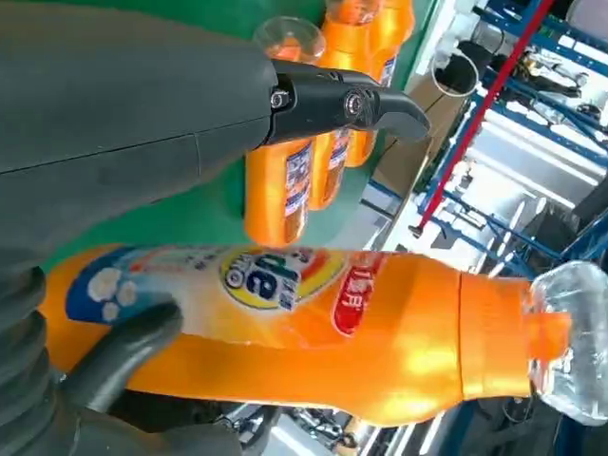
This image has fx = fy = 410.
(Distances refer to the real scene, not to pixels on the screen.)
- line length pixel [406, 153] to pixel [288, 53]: 621 mm
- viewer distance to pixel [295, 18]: 396 mm
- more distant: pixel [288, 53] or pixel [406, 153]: pixel [406, 153]
